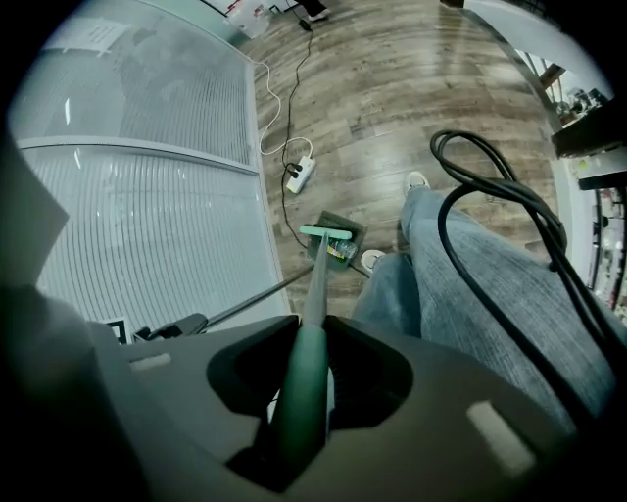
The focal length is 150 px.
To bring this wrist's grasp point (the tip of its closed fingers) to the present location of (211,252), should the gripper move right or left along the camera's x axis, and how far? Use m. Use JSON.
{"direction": "left", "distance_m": 0.475}

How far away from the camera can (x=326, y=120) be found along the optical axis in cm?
69.0

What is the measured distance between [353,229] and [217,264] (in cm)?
69.0

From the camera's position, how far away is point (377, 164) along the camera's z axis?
63.0 centimetres

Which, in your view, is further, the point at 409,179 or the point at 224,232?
the point at 224,232

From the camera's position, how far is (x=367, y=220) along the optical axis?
69.9 cm

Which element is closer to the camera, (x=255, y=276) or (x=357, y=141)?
(x=357, y=141)

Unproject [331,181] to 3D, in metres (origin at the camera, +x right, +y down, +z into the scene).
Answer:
(0.093, -0.340, 0.745)

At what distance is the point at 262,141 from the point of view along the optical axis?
0.91m

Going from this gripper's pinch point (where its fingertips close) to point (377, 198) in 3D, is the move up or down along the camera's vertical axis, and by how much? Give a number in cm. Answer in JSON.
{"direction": "up", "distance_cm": 28.2}

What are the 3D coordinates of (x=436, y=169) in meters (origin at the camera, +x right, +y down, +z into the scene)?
(0.553, -0.349, 0.514)

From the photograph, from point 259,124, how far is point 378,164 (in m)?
0.93

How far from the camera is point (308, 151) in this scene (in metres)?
0.77

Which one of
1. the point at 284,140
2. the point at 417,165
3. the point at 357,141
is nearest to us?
the point at 417,165

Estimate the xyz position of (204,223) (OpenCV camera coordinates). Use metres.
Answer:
(-0.512, -0.109, 0.599)

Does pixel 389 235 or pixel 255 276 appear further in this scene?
pixel 255 276

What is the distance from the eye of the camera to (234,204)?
76.1 centimetres

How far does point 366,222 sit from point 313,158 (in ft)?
1.51

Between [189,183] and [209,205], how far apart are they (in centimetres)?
13.9

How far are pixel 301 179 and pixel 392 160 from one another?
18.81 inches

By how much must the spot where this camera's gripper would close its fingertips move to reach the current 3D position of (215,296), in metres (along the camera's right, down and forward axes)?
(-0.454, 0.181, 0.493)

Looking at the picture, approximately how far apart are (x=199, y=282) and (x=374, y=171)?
95.2cm

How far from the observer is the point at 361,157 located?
657mm

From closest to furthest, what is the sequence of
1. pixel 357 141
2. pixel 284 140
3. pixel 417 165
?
pixel 417 165, pixel 357 141, pixel 284 140

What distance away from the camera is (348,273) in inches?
30.97

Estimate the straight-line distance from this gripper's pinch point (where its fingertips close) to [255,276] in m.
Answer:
0.81

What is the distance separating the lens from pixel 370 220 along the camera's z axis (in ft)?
2.27
